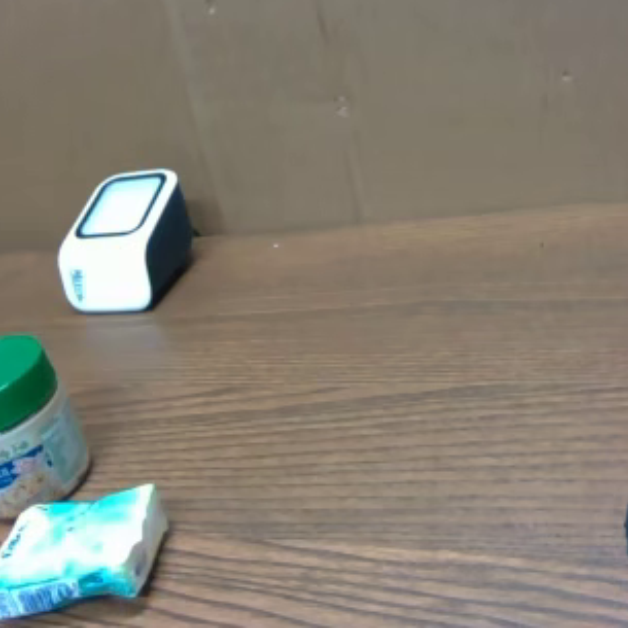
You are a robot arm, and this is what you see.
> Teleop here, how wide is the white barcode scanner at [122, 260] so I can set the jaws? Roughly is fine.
5 in
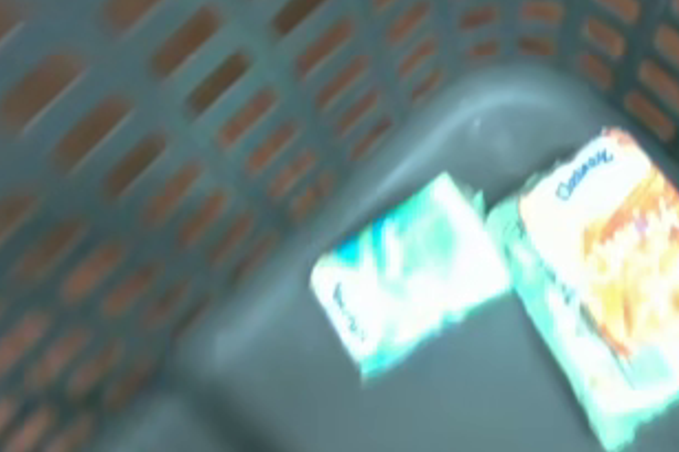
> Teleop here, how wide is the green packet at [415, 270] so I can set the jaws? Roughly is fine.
2 in
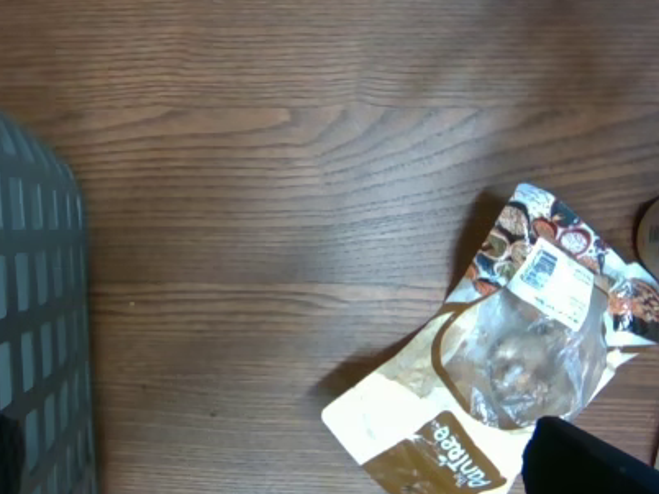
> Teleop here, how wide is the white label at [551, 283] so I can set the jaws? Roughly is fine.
2 in
